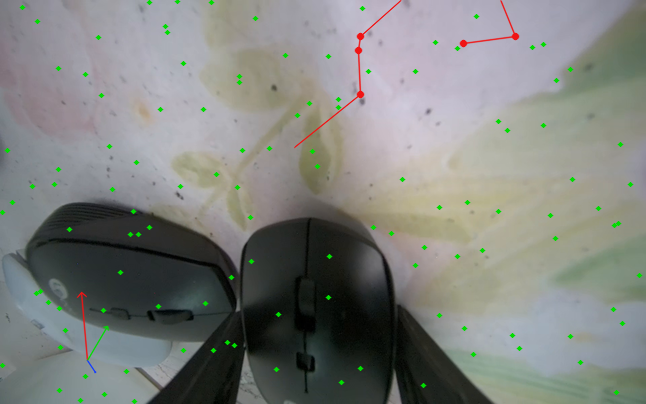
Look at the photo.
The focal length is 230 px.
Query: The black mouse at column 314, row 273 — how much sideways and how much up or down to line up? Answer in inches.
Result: left by 0.1 in, up by 1.3 in
